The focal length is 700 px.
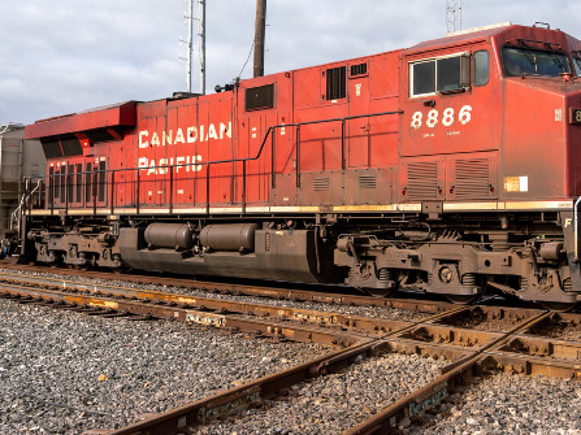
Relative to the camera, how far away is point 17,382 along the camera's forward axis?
6411 mm

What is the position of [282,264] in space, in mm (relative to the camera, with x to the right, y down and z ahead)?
(-99, 748, 11642)

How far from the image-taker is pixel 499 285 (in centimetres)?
907

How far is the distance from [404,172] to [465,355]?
4011mm

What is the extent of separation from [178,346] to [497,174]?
441 cm

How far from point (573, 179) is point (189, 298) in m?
5.68

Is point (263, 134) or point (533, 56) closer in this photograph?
point (533, 56)

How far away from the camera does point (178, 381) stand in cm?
635

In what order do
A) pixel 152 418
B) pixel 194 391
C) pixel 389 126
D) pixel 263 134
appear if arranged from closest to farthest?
1. pixel 152 418
2. pixel 194 391
3. pixel 389 126
4. pixel 263 134

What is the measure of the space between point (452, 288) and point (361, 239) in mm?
1858

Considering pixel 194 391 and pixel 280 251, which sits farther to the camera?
pixel 280 251

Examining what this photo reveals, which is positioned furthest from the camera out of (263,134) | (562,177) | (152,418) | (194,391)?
(263,134)

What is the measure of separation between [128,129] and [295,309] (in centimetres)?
824

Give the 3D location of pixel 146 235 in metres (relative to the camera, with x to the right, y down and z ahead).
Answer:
(-2.84, 0.34, 14.50)

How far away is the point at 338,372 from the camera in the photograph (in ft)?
21.0

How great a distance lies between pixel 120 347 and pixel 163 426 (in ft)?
10.7

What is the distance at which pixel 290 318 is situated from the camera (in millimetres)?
9141

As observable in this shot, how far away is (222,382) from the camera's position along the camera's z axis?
620 centimetres

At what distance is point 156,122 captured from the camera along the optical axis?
15.1 metres

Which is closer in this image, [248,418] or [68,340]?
[248,418]

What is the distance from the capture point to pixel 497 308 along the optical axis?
901 cm

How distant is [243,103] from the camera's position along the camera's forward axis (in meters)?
12.9

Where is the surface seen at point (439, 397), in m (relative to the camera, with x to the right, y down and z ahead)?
(1.14, 1.35, 5.33)
